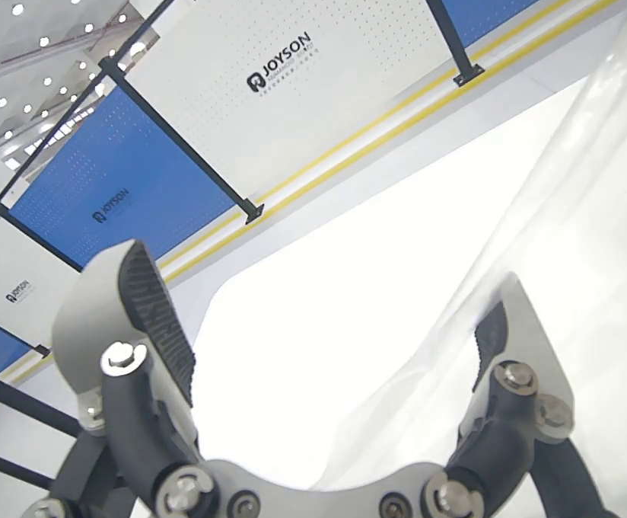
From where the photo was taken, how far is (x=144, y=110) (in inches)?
74.43

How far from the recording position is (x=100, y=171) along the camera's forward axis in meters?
2.089

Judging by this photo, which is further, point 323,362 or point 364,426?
point 323,362

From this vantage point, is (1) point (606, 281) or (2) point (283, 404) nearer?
(1) point (606, 281)

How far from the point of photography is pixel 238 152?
2.070 meters

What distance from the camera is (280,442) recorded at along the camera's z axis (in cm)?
22.8

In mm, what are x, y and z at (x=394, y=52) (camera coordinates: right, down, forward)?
(402, -1024, 1771)

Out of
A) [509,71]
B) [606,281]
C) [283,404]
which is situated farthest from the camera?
[509,71]

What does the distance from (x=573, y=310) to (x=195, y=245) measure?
247.4 cm

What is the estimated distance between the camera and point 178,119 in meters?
1.937

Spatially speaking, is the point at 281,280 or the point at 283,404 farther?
the point at 281,280

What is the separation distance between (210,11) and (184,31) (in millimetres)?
157

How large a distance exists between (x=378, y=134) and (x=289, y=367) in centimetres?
186.0

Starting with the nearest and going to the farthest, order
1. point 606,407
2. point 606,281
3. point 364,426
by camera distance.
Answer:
point 606,407, point 606,281, point 364,426

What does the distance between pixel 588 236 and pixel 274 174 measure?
207.5cm

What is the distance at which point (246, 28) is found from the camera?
168.9 centimetres

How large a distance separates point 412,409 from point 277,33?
6.319 ft

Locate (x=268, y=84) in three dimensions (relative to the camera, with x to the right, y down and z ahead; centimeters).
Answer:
(-22.8, -89.7, 184.9)

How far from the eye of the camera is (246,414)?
0.267 metres

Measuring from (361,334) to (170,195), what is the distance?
2192 mm

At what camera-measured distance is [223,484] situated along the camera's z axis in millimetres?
62

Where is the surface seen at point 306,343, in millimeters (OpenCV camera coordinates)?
(-5, 64, 277)

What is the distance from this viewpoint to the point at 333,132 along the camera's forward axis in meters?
2.022
